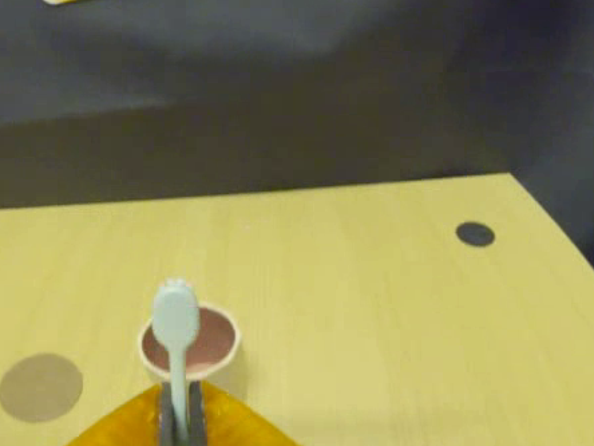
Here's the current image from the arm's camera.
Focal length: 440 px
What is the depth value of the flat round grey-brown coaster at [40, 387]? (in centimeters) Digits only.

32.7

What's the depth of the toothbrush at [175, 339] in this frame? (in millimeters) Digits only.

120

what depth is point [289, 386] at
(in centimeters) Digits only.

34.9

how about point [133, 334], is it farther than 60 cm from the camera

no

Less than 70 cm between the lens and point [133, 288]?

yes

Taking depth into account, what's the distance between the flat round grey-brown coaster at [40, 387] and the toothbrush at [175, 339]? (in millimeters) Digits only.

313

